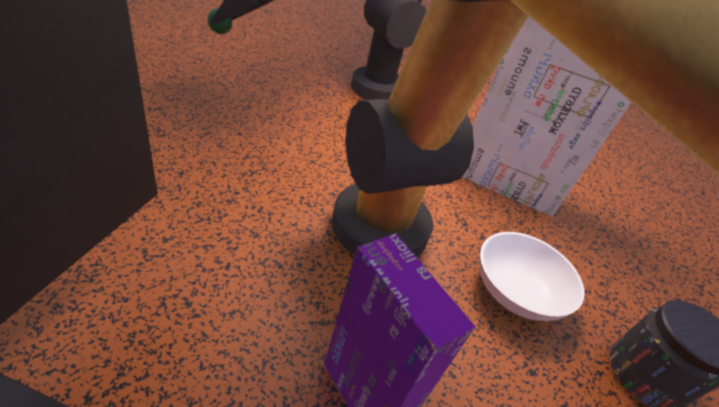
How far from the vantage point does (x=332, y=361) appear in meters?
0.413

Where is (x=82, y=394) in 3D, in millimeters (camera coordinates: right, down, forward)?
(-247, 171, 371)

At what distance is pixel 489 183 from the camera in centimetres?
72.8

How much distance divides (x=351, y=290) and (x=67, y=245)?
0.809ft

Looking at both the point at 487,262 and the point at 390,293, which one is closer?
the point at 390,293

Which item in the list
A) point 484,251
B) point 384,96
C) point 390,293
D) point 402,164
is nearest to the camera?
point 390,293

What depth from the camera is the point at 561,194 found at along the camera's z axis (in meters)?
0.682

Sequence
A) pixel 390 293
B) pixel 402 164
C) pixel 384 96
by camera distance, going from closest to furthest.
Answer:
pixel 390 293, pixel 402 164, pixel 384 96

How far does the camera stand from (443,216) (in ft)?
2.144

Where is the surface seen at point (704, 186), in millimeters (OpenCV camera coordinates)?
(746, -36, 900)

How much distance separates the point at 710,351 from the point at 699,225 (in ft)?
1.539

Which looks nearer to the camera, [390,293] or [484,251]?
[390,293]

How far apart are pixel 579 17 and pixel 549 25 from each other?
3.3 centimetres

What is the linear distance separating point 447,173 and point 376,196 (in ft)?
0.302

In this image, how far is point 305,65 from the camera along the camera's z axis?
0.964 metres

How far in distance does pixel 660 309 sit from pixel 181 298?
529 mm

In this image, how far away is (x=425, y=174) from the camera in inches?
18.75

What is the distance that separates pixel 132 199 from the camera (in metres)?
0.417

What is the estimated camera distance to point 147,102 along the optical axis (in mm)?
730

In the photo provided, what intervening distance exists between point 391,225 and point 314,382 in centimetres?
21.4

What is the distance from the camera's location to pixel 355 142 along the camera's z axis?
50.3 centimetres

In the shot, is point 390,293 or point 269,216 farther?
point 269,216

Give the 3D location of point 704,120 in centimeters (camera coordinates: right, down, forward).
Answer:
(15.6, -3.7, 18.8)
